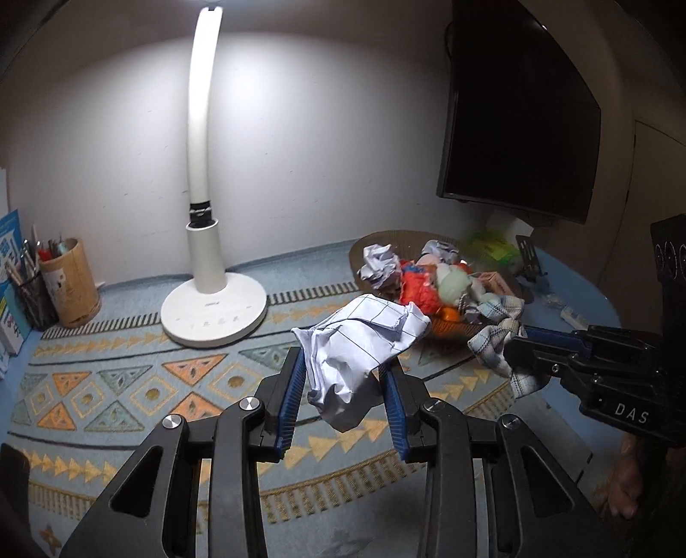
Relative to the camera, the patterned mat at (129, 386) sits at a depth of 212 mm.
Of the white desk lamp at (215, 309) and pixel (501, 167), nearest the camera position is the white desk lamp at (215, 309).
Looking at pixel (349, 488) and pixel (427, 225), what sits nearer the lens is pixel (349, 488).
The estimated distance from the patterned mat at (129, 386) to the white desk lamp at (215, 309) is 158 mm.
